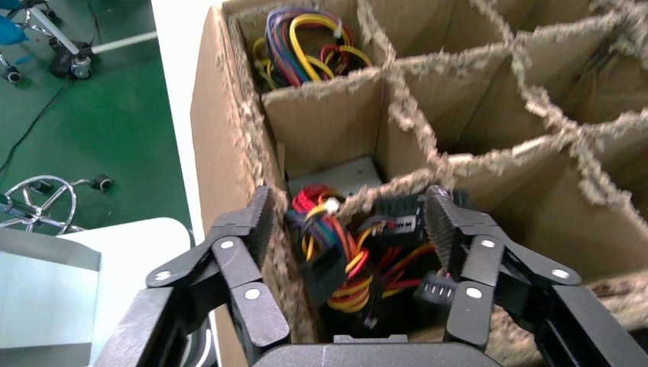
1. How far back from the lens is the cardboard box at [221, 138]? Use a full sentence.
The range from the camera to the cardboard box at [221, 138] is 0.210 meters.
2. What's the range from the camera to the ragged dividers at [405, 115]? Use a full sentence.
Measured from the camera, the ragged dividers at [405, 115] is 0.218 meters away.
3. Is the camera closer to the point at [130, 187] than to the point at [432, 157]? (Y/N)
N
